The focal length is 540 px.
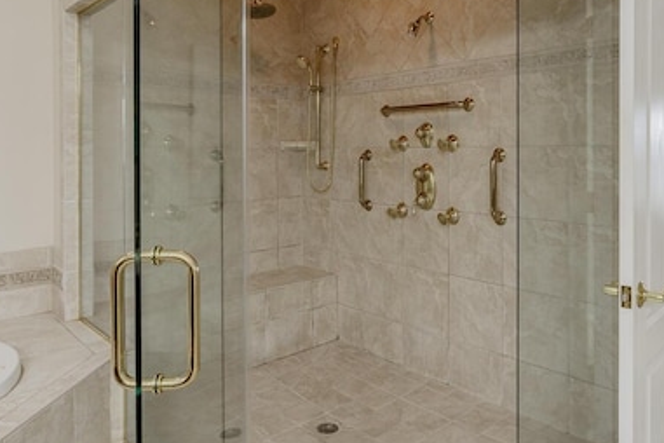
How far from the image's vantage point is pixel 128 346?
1.20m

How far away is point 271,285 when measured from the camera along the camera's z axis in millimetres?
3468

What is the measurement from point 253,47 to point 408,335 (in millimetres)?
2148

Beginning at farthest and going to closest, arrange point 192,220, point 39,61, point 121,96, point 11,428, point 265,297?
1. point 265,297
2. point 39,61
3. point 121,96
4. point 11,428
5. point 192,220

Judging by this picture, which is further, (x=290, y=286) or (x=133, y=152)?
(x=290, y=286)

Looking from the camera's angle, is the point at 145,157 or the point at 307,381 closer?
the point at 145,157

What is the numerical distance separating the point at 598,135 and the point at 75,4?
7.84ft

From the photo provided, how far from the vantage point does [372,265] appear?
11.2 feet

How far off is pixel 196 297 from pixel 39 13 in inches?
91.4

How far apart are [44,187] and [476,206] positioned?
2229mm

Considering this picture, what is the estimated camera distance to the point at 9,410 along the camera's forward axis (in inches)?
77.2

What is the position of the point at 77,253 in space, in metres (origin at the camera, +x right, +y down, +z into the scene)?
(-1.22, 0.15, 2.80)

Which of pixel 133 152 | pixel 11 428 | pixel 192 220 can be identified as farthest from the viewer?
pixel 11 428

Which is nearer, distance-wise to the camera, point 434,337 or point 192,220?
point 192,220

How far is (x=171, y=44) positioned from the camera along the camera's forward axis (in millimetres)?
1195

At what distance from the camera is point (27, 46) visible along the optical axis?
9.25 feet

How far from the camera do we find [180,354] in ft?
4.22

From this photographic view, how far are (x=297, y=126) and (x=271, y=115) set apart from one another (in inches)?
8.1

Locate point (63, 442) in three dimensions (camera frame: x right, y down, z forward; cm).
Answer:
(-93, 77, 208)

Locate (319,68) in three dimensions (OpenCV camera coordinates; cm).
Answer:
(-8, -105, 363)

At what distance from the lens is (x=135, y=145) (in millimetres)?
1020

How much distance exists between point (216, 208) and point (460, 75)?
172 centimetres

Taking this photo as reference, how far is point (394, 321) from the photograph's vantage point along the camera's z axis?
10.7 ft
